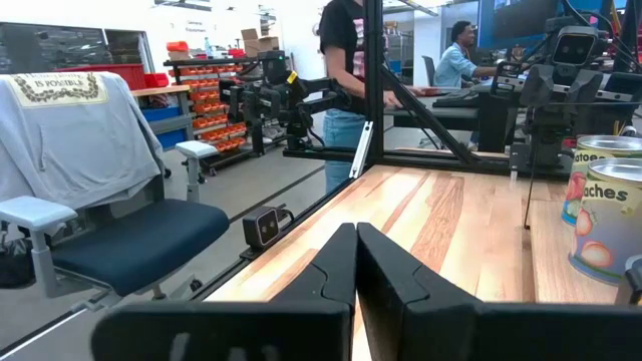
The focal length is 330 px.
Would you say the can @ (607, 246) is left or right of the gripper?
Pretty sure it's right.
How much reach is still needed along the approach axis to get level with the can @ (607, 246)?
15.7 centimeters ahead.
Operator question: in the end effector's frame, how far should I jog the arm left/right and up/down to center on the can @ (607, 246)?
It's 24.4 centimeters right and 10.0 centimeters down.
